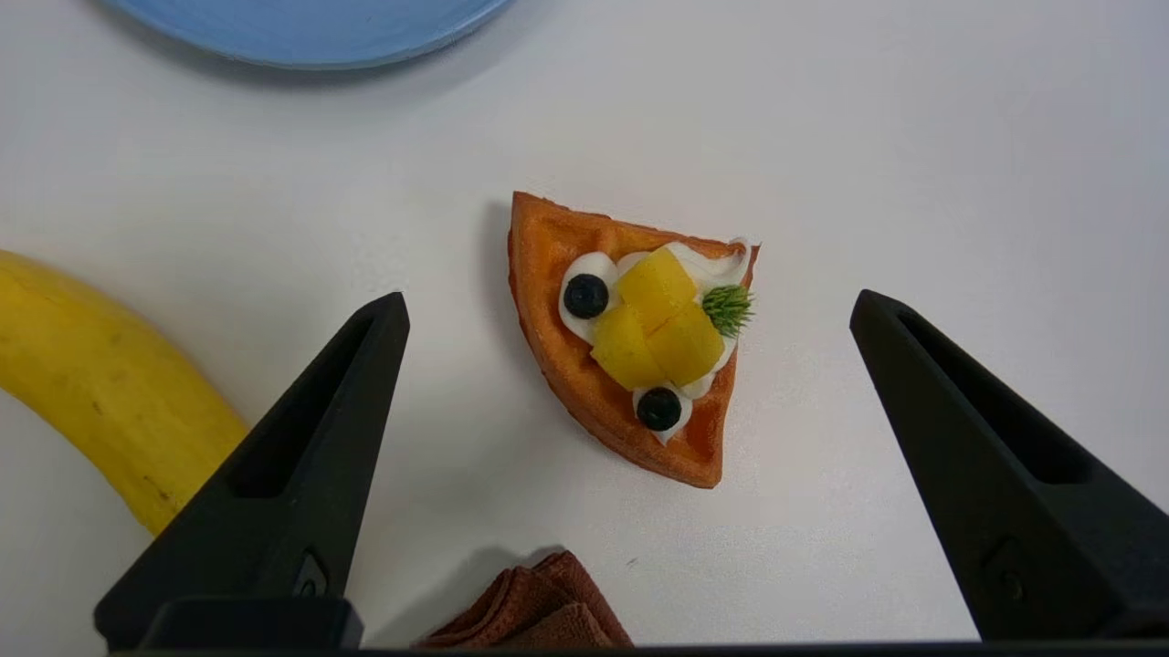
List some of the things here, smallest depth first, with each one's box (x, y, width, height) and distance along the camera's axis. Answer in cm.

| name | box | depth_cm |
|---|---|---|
| yellow banana | [0, 251, 247, 284] | 16.4 |
| brown cloth | [416, 551, 217, 99] | 18.6 |

